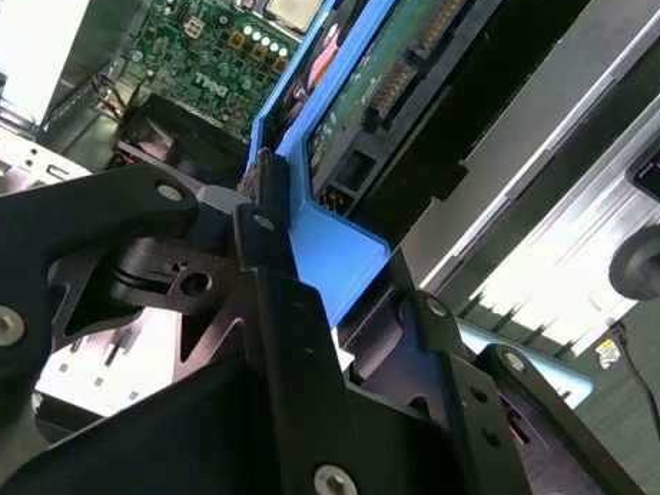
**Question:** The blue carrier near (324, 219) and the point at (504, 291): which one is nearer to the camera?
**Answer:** the blue carrier near (324, 219)

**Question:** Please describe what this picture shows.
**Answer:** A black robotic gripper is positioned over opened electronic equipment containing green circuit boards, a black fan and a bright blue frame-like part, with metal casings nearby.

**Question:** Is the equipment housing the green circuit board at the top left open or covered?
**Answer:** Open, with its interior exposed.

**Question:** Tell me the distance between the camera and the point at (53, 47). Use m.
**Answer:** 0.270 m

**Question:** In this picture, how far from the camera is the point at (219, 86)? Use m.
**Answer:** 0.424 m

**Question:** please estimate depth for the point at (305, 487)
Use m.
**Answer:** 0.063 m

